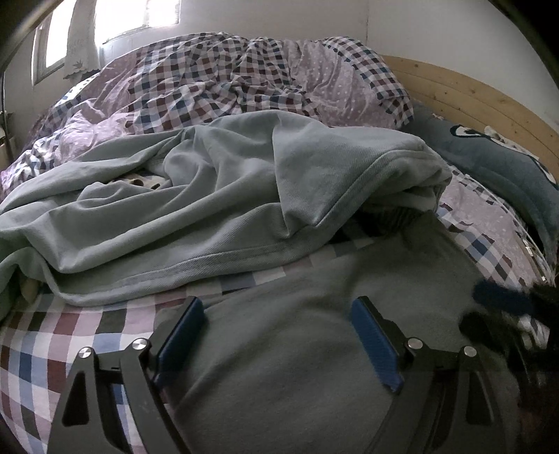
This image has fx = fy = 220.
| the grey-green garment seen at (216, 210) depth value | 0.17 metres. |
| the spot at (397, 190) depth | 0.15 metres. |
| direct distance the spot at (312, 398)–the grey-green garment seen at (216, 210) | 0.14 metres. |
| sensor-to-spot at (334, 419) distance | 0.07 metres. |
